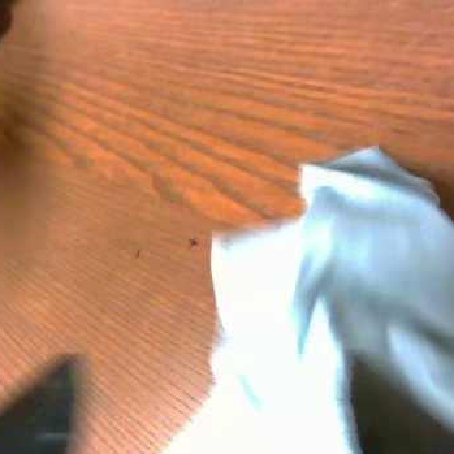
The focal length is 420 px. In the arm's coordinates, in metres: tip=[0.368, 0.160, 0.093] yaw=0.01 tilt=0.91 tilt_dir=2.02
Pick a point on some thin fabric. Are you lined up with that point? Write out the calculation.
Thin fabric: pixel (355, 285)
Going straight down, the gripper lands at: (325, 391)
Error right in the picture ≈ 0.017 m
Error up in the picture ≈ 0.044 m
Picture right, in the arm's axes = (cos(yaw), sin(yaw)) = (cos(0.01), sin(0.01)) = (1.000, 0.010)
Picture up, in the arm's axes = (-sin(yaw), cos(yaw)) = (-0.010, 1.000)
Move = error right × picture right + error up × picture up = 0.017 × (1.000, 0.010) + 0.044 × (-0.010, 1.000) = (0.017, 0.044) m
New position = tip + move = (0.368, 0.160) + (0.017, 0.044) = (0.385, 0.204) m
Length of the move = √(0.017² + 0.044²) = 0.047 m
Lined up (within 0.02 m)? 0.047 ≥ 0.02, so no
